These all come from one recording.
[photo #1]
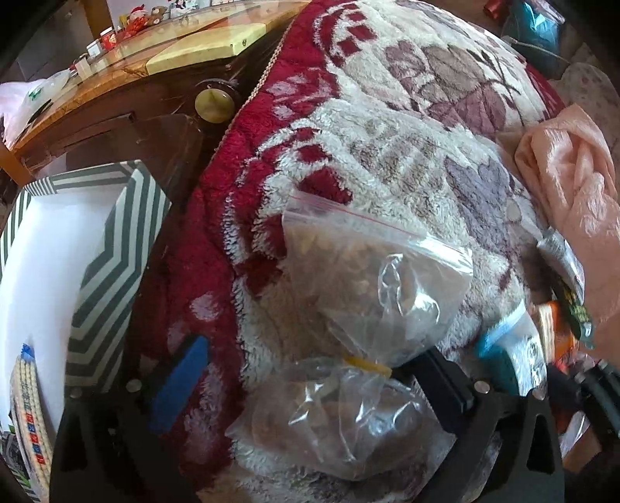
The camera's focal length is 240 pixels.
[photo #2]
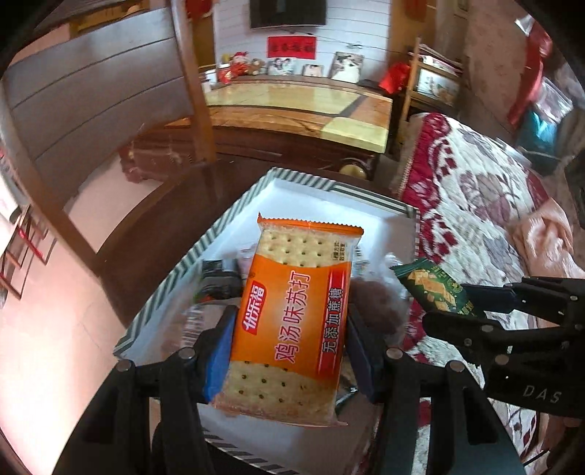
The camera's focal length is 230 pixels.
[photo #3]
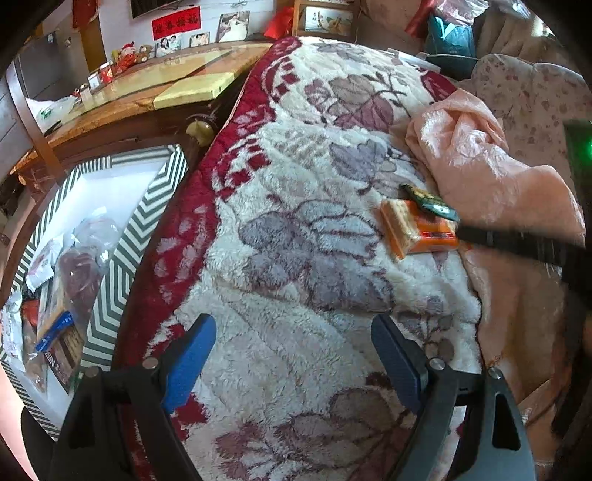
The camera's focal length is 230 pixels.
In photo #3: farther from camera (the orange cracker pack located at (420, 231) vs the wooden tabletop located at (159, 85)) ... the wooden tabletop
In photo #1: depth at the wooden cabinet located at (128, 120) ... 0.338 m
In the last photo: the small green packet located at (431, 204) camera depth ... 0.202 m
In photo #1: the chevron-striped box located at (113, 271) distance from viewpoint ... 0.074 m
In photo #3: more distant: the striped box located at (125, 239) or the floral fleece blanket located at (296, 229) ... the floral fleece blanket
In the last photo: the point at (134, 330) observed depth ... 0.164 m
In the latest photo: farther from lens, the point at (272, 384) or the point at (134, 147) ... the point at (134, 147)
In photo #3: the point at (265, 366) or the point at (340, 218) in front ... the point at (265, 366)
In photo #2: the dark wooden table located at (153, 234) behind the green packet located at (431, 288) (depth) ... 0.163 m
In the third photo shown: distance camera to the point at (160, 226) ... 0.203 m
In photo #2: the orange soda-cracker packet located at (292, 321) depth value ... 0.105 m
